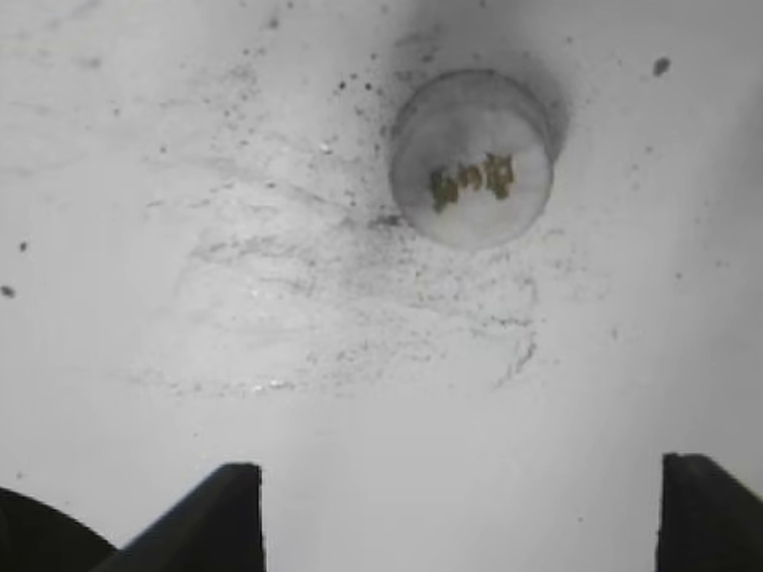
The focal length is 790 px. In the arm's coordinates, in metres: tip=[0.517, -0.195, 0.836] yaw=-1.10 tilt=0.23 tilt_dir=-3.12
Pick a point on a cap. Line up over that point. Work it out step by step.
Cap: at (471, 156)
Spot straight below the gripper: (486, 316)
Offset right in the picture ≈ -0.002 m
Offset up in the picture ≈ 0.040 m
Picture right, in the arm's axes = (cos(yaw), sin(yaw)) = (cos(-1.10), sin(-1.10)) = (0.454, -0.891)
Picture up, in the arm's axes = (-sin(yaw), cos(yaw)) = (0.891, 0.454)
Move = offset right × picture right + offset up × picture up = -0.002 × (0.454, -0.891) + 0.040 × (0.891, 0.454) = (0.035, 0.020) m
New position = tip + move = (0.517, -0.195) + (0.035, 0.020) = (0.552, -0.175) m
Length of the move = √(0.035² + 0.020²) = 0.040 m
Lined up already (within 0.02 m)? 0.040 ≥ 0.02, so no
